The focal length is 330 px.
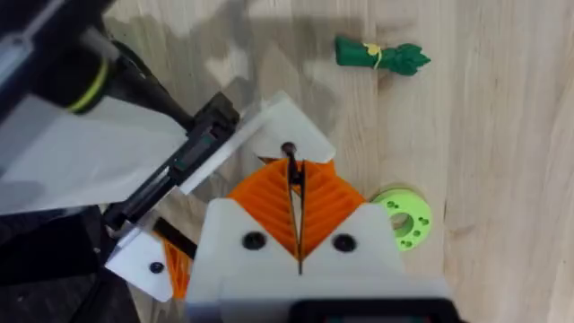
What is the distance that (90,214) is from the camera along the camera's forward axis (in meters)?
1.25

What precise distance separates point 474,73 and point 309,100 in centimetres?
20.0

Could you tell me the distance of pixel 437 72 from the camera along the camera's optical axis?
1.270 feet

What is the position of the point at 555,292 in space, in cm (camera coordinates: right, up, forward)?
(42.0, -21.6, 52.1)

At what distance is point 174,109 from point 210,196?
9.03 inches

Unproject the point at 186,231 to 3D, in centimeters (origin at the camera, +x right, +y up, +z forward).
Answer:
(-13.7, -9.8, 43.1)

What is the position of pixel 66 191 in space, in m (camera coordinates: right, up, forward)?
(-0.098, -0.015, 0.143)

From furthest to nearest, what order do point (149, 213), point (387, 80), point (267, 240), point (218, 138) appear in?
point (387, 80)
point (149, 213)
point (218, 138)
point (267, 240)

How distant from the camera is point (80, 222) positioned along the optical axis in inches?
49.51

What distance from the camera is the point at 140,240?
0.737ft

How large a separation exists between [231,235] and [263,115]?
8.2 centimetres

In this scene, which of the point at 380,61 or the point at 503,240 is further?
the point at 503,240

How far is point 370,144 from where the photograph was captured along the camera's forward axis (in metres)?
0.41

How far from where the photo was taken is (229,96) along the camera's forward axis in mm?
377

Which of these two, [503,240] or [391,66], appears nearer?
[391,66]

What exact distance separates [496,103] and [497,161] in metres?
0.08

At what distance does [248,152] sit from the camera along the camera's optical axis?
0.40 metres

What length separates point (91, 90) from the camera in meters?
0.09

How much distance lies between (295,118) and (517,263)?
19.02 inches

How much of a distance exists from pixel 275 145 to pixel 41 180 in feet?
0.40

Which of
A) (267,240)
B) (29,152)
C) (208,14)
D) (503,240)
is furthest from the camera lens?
(503,240)

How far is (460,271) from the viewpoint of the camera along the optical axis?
491 millimetres

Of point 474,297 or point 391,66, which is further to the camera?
point 474,297
